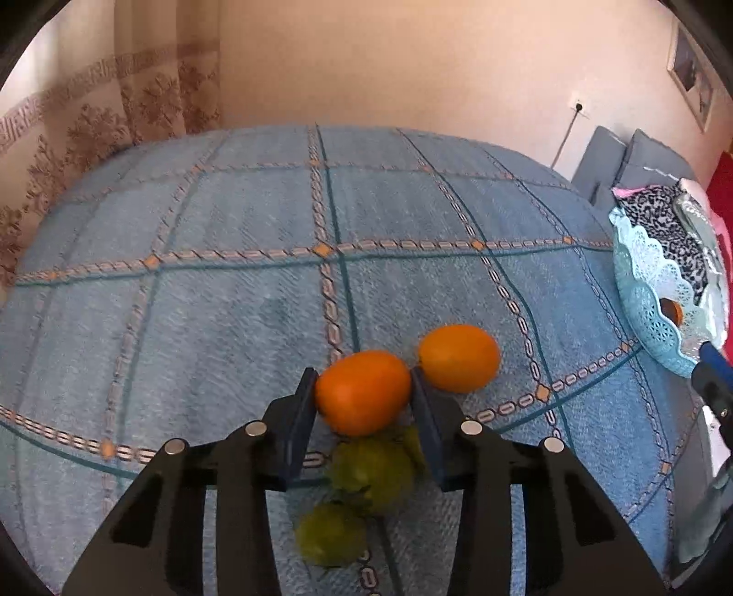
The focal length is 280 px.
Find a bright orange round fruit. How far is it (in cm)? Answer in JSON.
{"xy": [362, 392], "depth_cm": 9.7}
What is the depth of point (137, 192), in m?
0.20
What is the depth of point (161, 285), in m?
0.15
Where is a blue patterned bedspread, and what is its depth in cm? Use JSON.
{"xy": [182, 286], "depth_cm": 15.0}
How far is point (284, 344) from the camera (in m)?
0.14
